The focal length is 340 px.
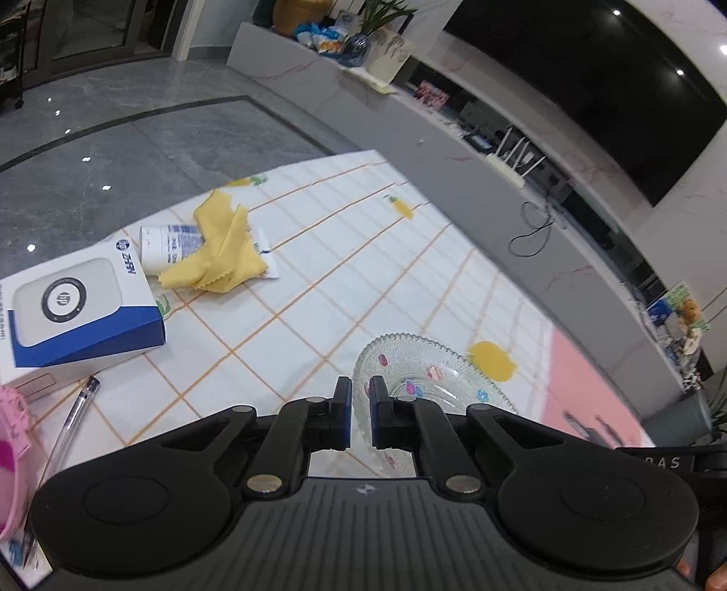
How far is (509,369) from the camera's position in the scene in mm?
334

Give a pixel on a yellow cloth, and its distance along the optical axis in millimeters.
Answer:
[218,259], 216 millimeters

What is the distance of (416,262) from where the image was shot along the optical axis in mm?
368

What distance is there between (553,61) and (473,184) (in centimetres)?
67.1

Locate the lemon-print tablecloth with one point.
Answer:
(364, 282)

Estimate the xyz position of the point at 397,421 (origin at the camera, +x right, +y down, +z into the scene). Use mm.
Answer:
(10, 37, 102)

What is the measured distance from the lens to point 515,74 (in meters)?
1.06

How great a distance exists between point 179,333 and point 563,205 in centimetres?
163.5

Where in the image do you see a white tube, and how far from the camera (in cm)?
[159,246], 20.0 cm

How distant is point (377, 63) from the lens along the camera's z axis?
131.5 cm

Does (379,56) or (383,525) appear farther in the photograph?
(379,56)

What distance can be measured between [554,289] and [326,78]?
4.567ft

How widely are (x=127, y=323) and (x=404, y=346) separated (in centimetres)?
16.3

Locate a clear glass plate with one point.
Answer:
[432,387]

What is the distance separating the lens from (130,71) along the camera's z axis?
109.3 centimetres

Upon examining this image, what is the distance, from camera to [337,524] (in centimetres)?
4.9

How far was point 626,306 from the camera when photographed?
1.15 meters

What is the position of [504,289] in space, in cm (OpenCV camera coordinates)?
(18.9, -2.0, 43.1)

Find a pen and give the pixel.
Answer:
(73, 423)

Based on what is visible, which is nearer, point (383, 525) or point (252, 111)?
point (383, 525)

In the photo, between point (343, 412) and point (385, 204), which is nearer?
point (343, 412)

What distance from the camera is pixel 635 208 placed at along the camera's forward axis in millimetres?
1128
